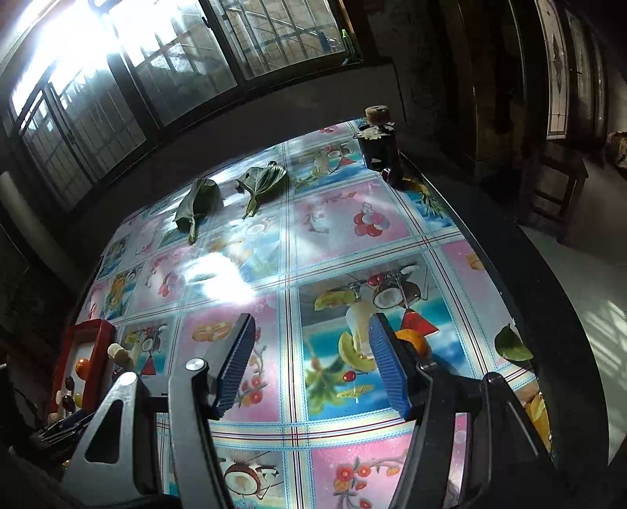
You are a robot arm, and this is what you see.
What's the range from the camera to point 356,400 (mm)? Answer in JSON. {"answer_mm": 147}
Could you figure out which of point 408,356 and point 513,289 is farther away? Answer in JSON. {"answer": "point 513,289"}
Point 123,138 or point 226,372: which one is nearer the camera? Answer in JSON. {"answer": "point 226,372"}
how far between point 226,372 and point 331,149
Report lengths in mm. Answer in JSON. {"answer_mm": 415}
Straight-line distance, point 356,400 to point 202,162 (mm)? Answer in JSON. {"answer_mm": 1326}
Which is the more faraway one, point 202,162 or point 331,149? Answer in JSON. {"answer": "point 202,162"}
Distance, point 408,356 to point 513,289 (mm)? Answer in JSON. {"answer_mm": 145}
